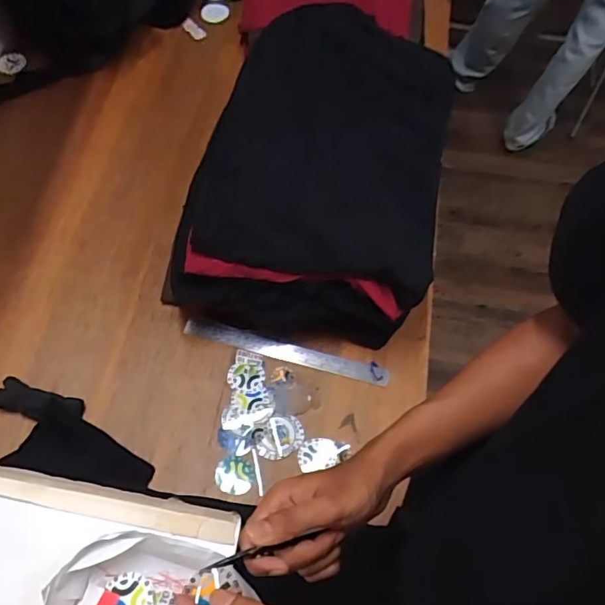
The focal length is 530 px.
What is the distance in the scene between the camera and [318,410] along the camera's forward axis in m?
0.778

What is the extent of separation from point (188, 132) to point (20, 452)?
0.681 metres

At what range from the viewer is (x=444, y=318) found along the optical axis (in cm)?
178.2

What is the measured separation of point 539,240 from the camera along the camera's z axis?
1.936 meters

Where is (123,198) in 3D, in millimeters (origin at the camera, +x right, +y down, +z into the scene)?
(-314, -172, 943)

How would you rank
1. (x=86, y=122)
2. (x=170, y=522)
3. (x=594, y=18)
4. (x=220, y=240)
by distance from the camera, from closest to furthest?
(x=170, y=522), (x=220, y=240), (x=86, y=122), (x=594, y=18)

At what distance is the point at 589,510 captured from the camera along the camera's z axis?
20.64 inches

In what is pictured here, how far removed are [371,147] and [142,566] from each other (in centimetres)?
76.9

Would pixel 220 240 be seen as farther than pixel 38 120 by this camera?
No

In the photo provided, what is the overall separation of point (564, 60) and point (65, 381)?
193.4 cm

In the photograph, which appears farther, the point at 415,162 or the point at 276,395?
the point at 415,162

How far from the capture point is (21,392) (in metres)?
0.735

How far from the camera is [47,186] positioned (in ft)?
3.124

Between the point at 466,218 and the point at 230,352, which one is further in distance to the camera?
the point at 466,218

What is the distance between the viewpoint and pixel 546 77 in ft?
6.633

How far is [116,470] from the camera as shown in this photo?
27.66 inches

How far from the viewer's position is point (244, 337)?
827 millimetres

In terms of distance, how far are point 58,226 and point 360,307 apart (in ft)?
1.810

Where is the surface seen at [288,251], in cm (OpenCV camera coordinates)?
(-2.2, -6.3, 74.7)

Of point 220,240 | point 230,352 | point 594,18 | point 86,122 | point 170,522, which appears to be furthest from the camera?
point 594,18

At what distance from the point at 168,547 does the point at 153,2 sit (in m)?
1.024

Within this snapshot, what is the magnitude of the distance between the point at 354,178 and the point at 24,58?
722 millimetres

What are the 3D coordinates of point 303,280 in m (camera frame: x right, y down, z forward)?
(-0.001, -0.023, 0.730)
